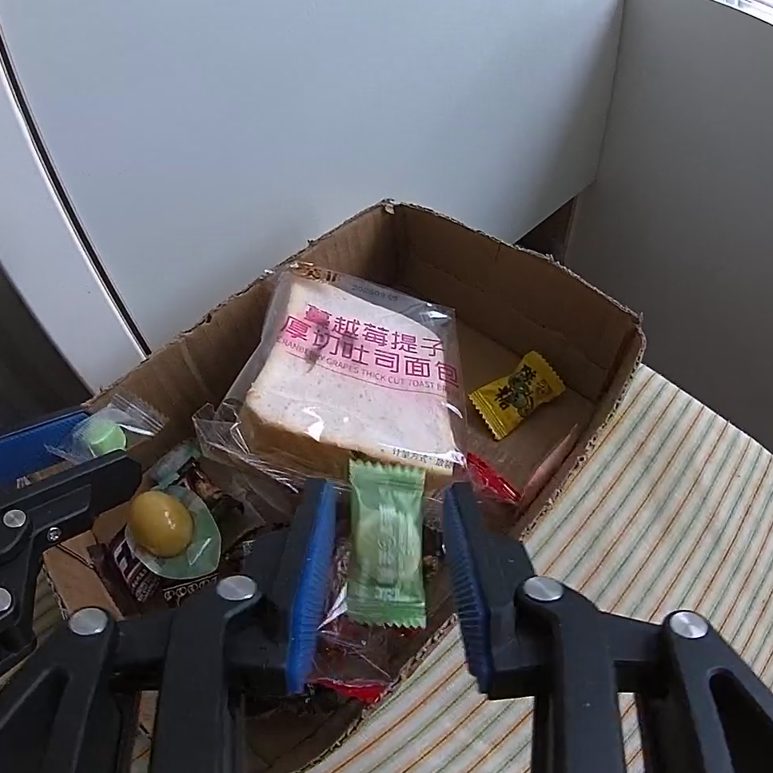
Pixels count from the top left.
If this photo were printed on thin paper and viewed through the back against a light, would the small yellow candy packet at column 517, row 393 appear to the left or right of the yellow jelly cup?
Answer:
left
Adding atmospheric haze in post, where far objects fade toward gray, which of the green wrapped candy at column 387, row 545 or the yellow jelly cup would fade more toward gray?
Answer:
the yellow jelly cup
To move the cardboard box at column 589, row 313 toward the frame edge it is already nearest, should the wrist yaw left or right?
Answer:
left
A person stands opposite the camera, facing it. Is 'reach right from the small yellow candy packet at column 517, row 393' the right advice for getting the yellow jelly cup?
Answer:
yes
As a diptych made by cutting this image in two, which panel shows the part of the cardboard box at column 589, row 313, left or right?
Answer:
right
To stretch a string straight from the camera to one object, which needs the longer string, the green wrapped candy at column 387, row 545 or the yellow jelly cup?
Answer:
the yellow jelly cup
